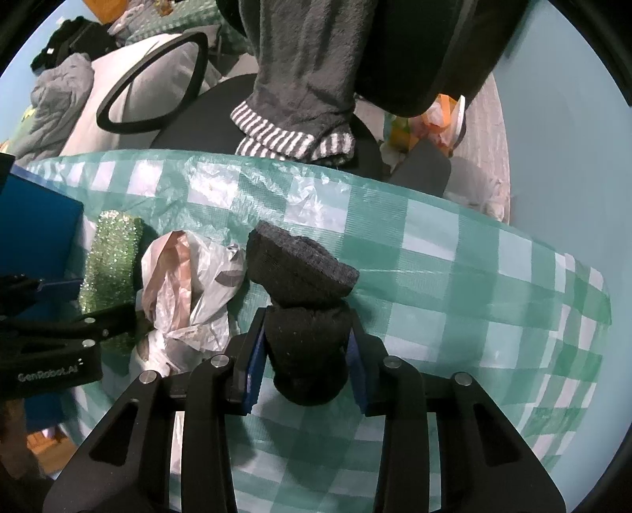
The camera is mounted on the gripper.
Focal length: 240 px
1. The spot at pixel (395, 304): more than 200 millimeters from the lens or not? Reply YES or NO.
NO
2. The spot at pixel (510, 181): more than 160 millimeters from the lens or not? Reply YES or NO.
YES
3. The spot at pixel (129, 329): more than 50 millimeters from the lens or not? Reply YES or NO.
YES
4. The spot at pixel (463, 125): more than 400 millimeters from the lens or not? Reply YES or NO.
YES
5. The spot at pixel (252, 291): more than 80 millimeters from the lens or not? Reply YES or NO.
YES
6. The spot at pixel (363, 347): more than 150 millimeters from the lens or not? Reply YES or NO.
NO
7. How far into the scene is the spot at pixel (98, 268), counting from the camera? Reply in plain English.
Maybe 136 millimeters.
8. Roughly how far is the spot at pixel (129, 329) from the spot at pixel (252, 291) in the actual scene? Reply in plain English.
roughly 88 millimeters
